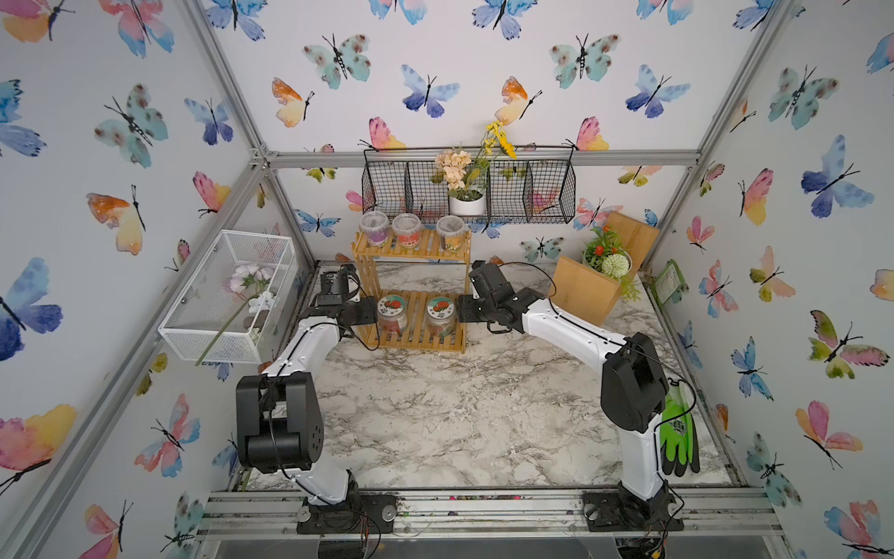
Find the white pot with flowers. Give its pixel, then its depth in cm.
(463, 172), 83.7 cm
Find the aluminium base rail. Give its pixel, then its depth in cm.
(722, 513), 76.4 cm
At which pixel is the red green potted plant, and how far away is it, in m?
(605, 255), 0.938 m
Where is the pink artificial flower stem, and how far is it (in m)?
(247, 280), 0.754 m
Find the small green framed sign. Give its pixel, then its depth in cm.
(671, 279), 112.1 cm
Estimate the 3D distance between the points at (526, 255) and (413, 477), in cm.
77.5
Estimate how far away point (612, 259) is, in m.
0.920
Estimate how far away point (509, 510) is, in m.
0.768
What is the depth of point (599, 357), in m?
0.532
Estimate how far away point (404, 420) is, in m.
0.888
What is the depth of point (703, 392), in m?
0.978
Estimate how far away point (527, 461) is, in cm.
82.6
